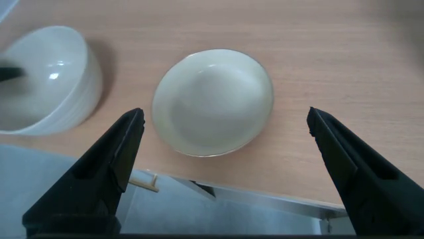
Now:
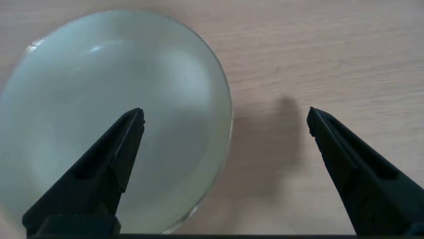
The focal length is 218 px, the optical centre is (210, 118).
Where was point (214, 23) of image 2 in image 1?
[272, 63]
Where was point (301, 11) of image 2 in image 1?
[328, 64]
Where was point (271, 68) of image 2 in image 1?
[301, 92]
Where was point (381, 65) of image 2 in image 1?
[374, 101]
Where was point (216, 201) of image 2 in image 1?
[254, 155]
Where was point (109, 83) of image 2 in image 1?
[206, 86]
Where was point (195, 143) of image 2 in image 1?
[248, 124]
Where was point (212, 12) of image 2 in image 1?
[272, 57]
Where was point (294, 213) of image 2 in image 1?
[298, 171]
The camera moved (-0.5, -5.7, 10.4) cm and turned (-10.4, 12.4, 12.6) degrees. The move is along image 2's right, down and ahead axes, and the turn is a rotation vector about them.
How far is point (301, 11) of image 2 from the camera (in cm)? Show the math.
In image 1: (328, 64)
Lens distortion: small
Corrected for the turn = (328, 64) rotated by (10.4, -12.4, -12.6) degrees = (261, 7)
Parallax in x = 261 − 301 = -40 px
Pixels from centre = 261 − 210 = 51 px
Depth = (focal length × move right − pixels from centre × move ahead) ÷ parallax = (218 × (-0.5) − 51 × 10.4) ÷ (-40) = (-109 − 530.4) ÷ (-40) = -639.4 ÷ (-40) = 16.0 cm
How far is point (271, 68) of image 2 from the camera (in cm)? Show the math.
In image 1: (301, 92)
Lens distortion: small
Corrected for the turn = (301, 92) rotated by (10.4, -12.4, -12.6) degrees = (241, 39)
Parallax in x = 241 − 271 = -30 px
Pixels from centre = 241 − 210 = 31 px
Depth = (focal length × move right − pixels from centre × move ahead) ÷ parallax = (218 × (-0.5) − 31 × 10.4) ÷ (-30) = (-109 − 322.4) ÷ (-30) = -431.4 ÷ (-30) = 14.4 cm
